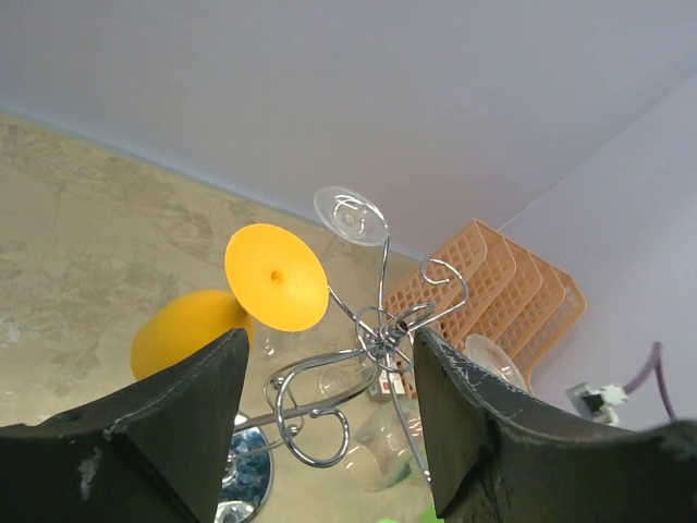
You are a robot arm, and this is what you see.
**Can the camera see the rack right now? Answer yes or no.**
yes

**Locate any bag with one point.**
I don't see any bag in this image.

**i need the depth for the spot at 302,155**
81.1 centimeters

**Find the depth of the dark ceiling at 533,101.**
I don't see a dark ceiling.

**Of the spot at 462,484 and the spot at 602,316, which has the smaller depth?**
the spot at 462,484

